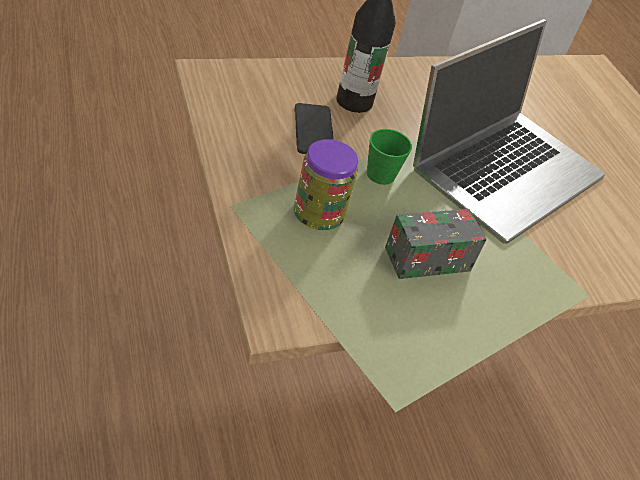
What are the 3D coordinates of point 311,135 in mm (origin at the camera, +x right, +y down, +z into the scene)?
(-16, -195, 1355)

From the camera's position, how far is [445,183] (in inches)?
52.06

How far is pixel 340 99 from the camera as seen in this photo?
1.44 meters

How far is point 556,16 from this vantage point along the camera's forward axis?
87.24 inches

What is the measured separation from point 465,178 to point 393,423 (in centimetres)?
67.2

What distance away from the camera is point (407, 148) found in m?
1.29

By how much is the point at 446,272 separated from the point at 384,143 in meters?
0.28

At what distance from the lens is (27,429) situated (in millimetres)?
1552

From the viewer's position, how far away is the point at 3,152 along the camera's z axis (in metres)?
2.10

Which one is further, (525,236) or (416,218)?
(525,236)

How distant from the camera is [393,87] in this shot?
1.52 metres

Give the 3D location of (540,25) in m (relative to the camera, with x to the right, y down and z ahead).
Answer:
(0.420, -0.409, 1.384)

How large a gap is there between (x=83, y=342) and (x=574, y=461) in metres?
1.20

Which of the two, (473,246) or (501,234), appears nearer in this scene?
(473,246)

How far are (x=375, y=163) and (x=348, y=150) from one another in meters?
0.13

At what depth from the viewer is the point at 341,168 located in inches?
44.00

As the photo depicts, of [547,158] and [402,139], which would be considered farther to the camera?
[547,158]
